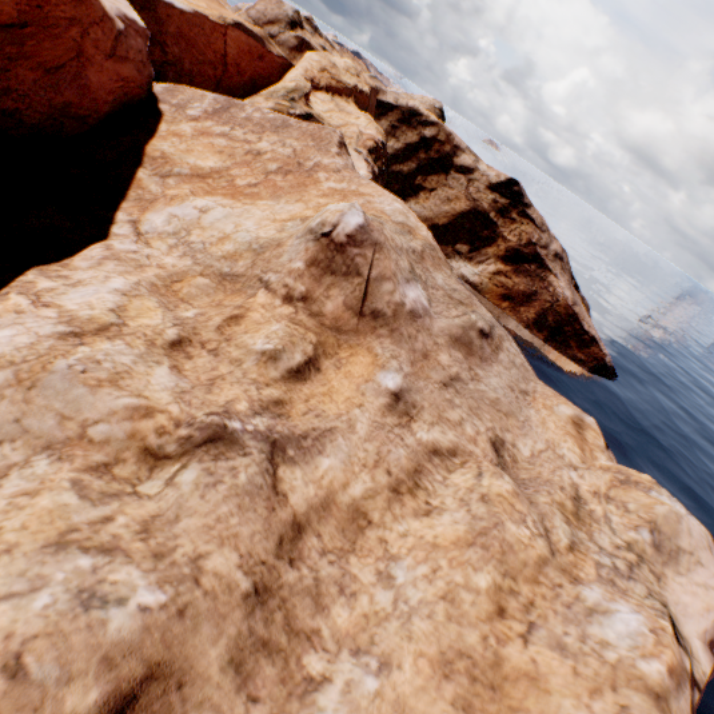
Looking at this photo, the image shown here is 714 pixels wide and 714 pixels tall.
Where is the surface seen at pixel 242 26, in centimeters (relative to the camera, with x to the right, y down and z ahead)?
(-765, -2218, 2750)

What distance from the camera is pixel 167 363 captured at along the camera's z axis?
9996mm

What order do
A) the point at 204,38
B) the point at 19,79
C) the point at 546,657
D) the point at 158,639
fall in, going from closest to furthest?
the point at 158,639 < the point at 546,657 < the point at 19,79 < the point at 204,38

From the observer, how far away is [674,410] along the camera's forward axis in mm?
45950

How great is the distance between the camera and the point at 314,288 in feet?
40.6

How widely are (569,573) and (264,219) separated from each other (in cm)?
1353

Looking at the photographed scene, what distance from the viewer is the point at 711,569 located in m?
10.1

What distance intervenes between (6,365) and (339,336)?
7.26m

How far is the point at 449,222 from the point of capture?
136ft

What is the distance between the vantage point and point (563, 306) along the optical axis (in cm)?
3987

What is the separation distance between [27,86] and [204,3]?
20589 millimetres

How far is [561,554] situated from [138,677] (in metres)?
7.95

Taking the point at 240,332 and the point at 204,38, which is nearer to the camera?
the point at 240,332

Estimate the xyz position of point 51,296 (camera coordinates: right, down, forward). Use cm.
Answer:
(-731, -147, 1028)

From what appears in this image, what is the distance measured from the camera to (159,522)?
7.28 metres

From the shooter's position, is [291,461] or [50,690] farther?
[291,461]

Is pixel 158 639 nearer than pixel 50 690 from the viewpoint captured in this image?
No

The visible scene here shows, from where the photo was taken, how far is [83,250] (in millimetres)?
12290

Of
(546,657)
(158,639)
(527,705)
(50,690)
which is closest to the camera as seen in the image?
(50,690)

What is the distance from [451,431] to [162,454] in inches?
270

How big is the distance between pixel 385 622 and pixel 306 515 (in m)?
2.30

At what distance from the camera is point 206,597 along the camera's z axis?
657cm

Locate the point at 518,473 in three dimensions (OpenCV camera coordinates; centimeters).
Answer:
(427, 302, 1137)
